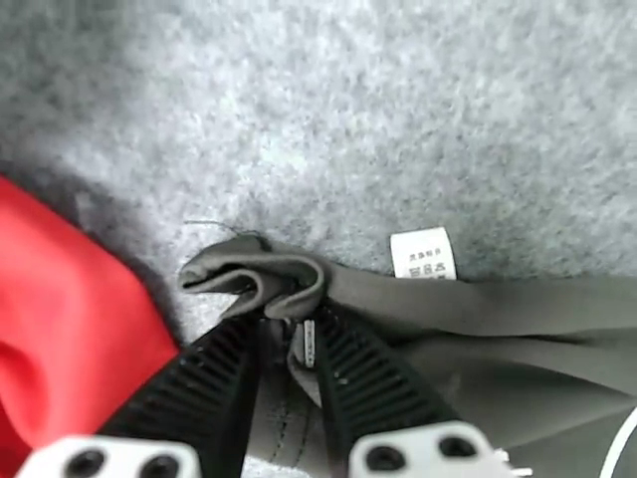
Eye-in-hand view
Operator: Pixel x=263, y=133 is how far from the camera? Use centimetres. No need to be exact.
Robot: 11 cm
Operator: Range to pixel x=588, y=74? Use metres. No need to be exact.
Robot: 0.10 m
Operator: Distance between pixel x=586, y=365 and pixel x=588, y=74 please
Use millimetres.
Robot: 75 mm
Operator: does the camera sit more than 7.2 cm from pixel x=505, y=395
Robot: Yes
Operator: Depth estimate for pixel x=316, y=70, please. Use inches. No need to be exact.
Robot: 4 in
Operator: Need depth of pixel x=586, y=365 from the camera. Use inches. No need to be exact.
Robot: 5 in
